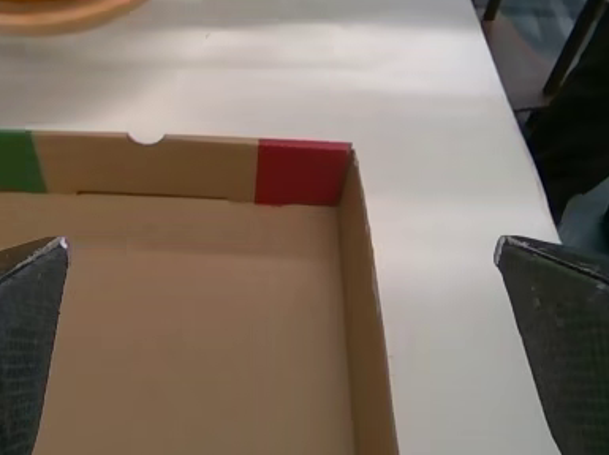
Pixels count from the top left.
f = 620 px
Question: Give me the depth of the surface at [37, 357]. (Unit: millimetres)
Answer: Around 82 millimetres.

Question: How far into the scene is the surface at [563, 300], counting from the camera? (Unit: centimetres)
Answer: About 8.8 centimetres.

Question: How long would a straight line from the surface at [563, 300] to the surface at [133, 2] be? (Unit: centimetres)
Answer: Around 30.7 centimetres.

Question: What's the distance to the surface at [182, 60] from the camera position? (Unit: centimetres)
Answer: Somewhere near 41.5 centimetres.

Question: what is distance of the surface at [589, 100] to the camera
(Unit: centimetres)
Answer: That's 101.6 centimetres.

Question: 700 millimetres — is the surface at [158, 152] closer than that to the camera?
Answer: Yes

